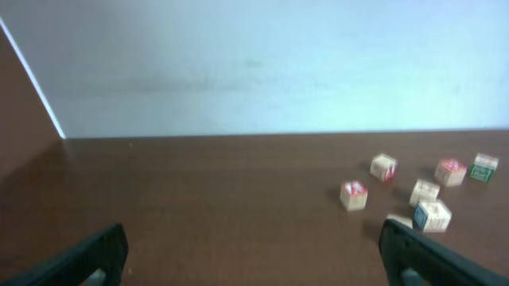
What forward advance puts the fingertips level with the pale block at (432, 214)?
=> 20.4cm.
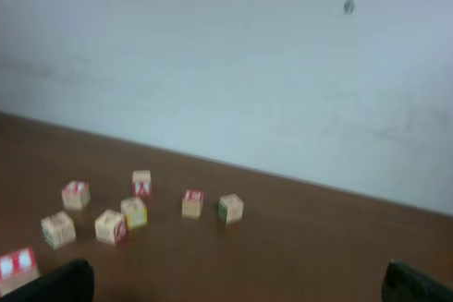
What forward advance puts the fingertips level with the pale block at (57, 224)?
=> 26.1cm.
